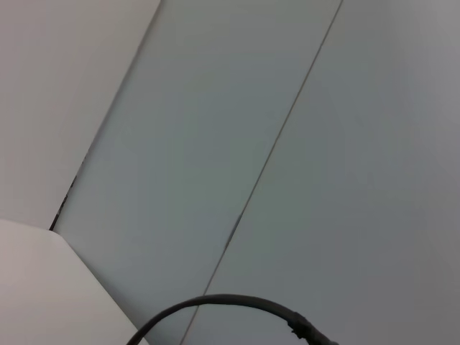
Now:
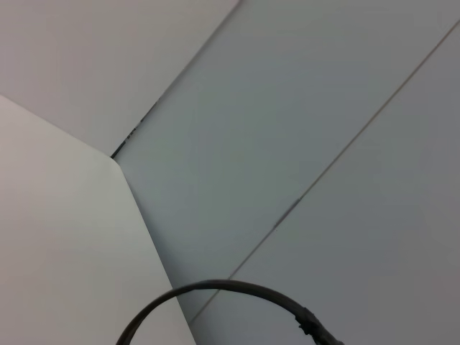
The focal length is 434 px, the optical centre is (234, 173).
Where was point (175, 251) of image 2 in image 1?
[137, 301]
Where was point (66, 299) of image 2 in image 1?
out of view
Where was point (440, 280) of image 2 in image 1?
[375, 249]
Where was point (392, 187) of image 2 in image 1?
[315, 181]
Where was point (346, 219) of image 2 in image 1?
[285, 220]
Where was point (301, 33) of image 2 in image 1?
[201, 66]
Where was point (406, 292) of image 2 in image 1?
[351, 268]
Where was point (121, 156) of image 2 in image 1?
[60, 226]
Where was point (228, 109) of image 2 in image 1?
[154, 151]
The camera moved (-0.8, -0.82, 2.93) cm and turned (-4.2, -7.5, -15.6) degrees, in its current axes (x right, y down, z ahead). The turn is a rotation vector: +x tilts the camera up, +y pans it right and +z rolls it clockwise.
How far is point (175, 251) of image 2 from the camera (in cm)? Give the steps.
In image 1: (137, 301)
Lens distortion: small
Without the rotation = (137, 301) rotated by (4.2, 7.5, 15.6) degrees = (171, 243)
Parallax in y = 243 - 251 = -8 px, too small to triangulate
Depth: about 63.2 cm
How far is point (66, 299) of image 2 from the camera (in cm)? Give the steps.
In image 1: out of view, so can't triangulate
Depth: about 41.1 cm
